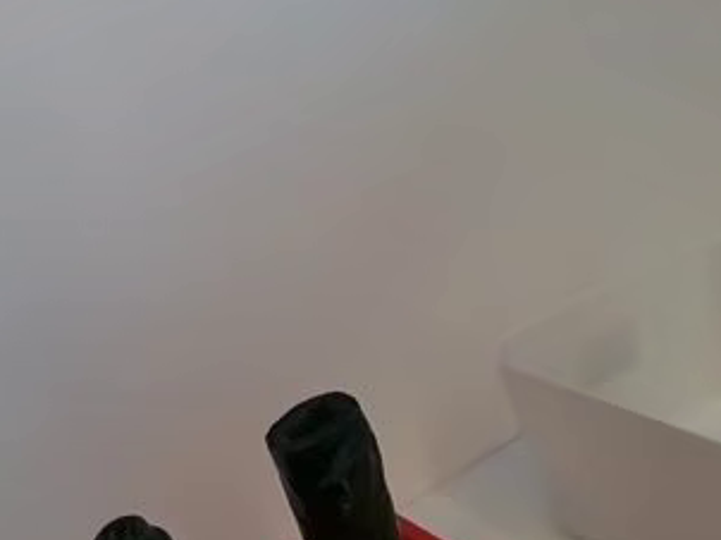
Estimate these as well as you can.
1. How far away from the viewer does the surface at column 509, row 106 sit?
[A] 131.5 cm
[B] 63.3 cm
[B]
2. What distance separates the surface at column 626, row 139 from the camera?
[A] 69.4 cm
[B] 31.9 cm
[A]
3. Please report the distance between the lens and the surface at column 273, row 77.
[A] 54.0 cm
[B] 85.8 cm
[A]
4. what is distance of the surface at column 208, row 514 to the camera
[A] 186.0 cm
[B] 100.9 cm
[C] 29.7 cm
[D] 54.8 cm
[D]
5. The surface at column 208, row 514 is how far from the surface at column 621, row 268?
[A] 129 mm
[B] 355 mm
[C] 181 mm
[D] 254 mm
[B]
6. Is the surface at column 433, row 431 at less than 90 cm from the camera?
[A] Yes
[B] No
[A]
